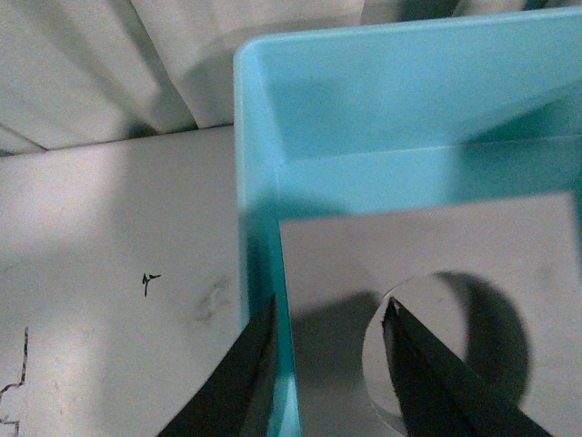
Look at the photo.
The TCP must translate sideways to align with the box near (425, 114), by 7.5 centimetres to the right.
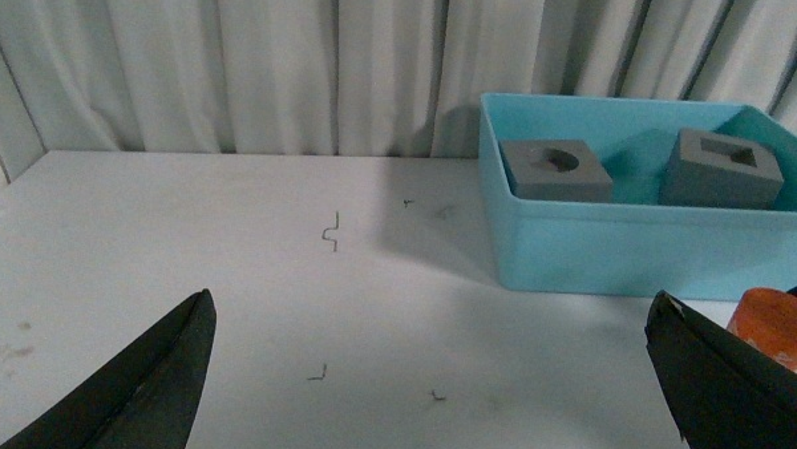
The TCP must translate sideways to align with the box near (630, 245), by 20.6 centimetres to the right.
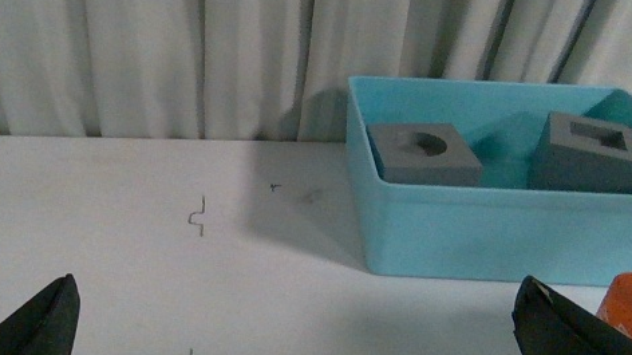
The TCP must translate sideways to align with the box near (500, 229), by 20.8 centimetres to the right.
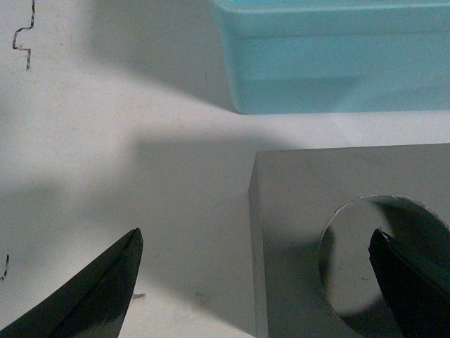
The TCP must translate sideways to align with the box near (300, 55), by 2.5 centimetres to the right.
